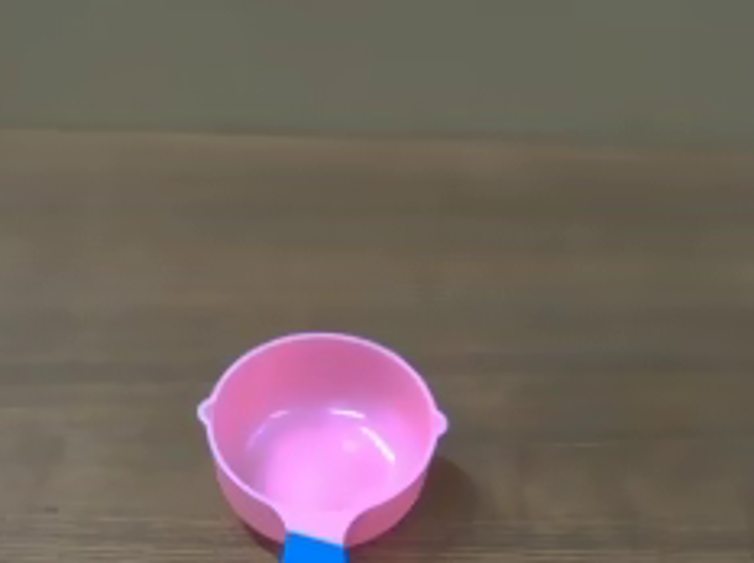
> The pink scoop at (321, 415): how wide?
76 millimeters.
